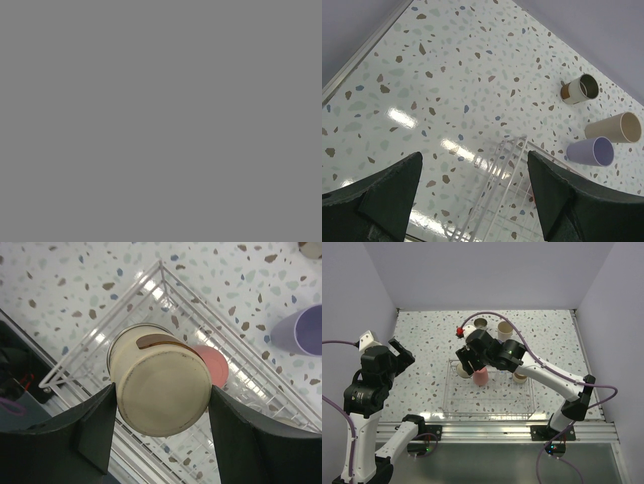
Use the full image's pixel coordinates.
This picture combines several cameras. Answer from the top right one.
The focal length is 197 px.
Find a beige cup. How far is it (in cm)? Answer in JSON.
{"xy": [616, 128], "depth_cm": 52.2}
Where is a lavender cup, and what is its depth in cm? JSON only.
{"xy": [591, 151], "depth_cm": 49.4}
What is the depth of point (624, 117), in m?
0.557
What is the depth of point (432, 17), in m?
0.510
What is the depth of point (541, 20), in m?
0.657
